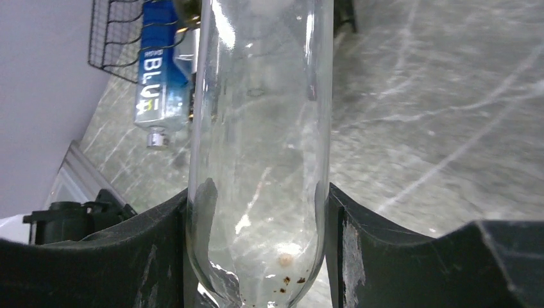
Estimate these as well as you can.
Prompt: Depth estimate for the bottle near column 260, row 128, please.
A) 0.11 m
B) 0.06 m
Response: A

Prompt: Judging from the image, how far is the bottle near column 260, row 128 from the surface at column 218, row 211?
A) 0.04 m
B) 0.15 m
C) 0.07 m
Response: A

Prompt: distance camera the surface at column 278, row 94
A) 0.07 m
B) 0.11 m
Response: B

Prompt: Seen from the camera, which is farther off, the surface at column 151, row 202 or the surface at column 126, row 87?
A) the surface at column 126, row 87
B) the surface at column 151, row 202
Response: A

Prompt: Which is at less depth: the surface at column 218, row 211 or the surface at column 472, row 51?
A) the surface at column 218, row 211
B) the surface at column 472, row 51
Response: A

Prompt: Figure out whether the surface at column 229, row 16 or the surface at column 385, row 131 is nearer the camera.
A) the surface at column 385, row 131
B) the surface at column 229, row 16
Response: B

